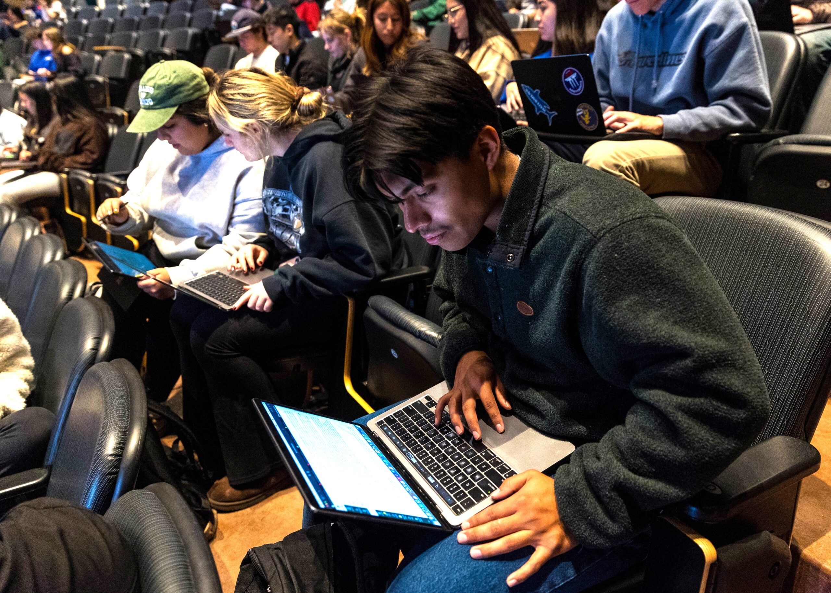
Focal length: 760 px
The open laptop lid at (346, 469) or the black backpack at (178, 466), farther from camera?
the black backpack
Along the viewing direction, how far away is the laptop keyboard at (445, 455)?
1.13 m
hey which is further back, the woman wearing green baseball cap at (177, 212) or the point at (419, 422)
the woman wearing green baseball cap at (177, 212)
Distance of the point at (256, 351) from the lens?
1.78 m
